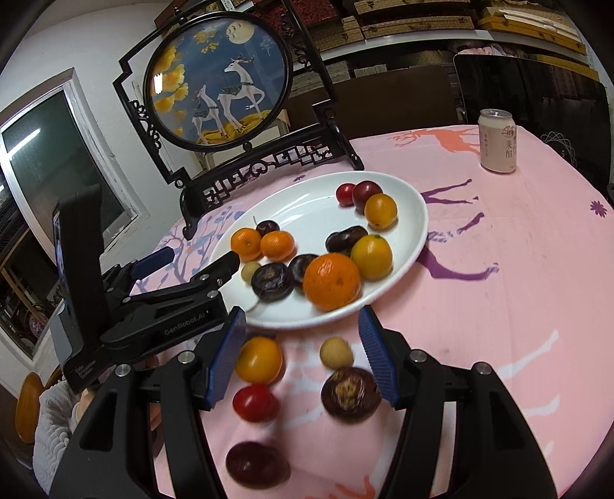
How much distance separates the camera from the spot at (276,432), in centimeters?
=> That's 13.6 centimeters.
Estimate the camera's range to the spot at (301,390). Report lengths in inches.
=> The camera is 6.2 inches from the spot at (301,390).
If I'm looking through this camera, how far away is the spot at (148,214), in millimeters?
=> Depth: 1147 millimeters.
